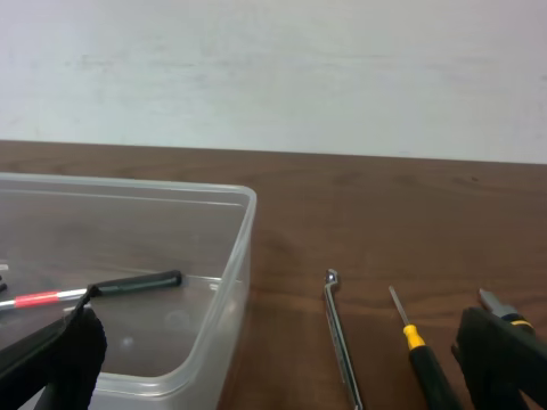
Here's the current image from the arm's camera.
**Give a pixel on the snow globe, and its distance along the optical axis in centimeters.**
I can't see the snow globe here.

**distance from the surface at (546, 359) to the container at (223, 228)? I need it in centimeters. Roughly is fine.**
Between the surface at (546, 359) and the container at (223, 228), the distance is 27 centimeters.

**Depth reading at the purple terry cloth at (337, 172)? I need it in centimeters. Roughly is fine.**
I can't answer that: there isn't a purple terry cloth in the photo.

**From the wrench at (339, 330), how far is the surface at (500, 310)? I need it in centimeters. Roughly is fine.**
A string stretched from the wrench at (339, 330) to the surface at (500, 310) would measure 13 centimeters.

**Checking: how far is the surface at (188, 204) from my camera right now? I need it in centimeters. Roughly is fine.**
The distance from the camera to the surface at (188, 204) is 32 centimeters.

